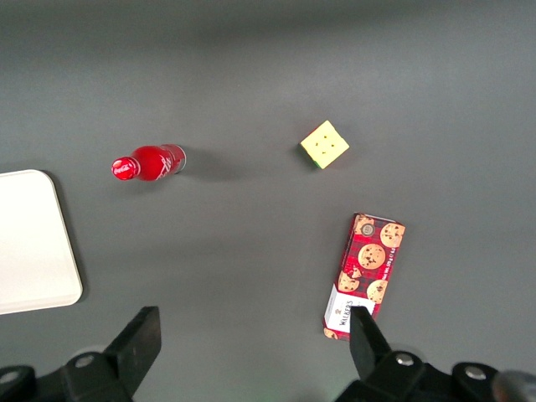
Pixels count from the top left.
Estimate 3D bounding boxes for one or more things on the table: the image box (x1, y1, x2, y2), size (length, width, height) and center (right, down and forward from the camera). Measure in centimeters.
- red bottle: [111, 144, 186, 181], [5.1, 4.4, 18.3], [-16.5, -6.1, 48.7] cm

